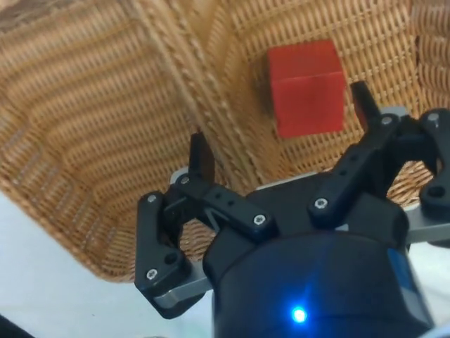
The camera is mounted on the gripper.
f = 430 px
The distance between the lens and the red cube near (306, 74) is 29.6 cm.
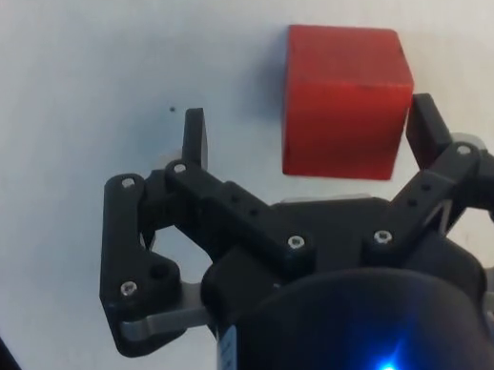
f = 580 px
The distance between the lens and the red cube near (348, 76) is 21.9 cm.
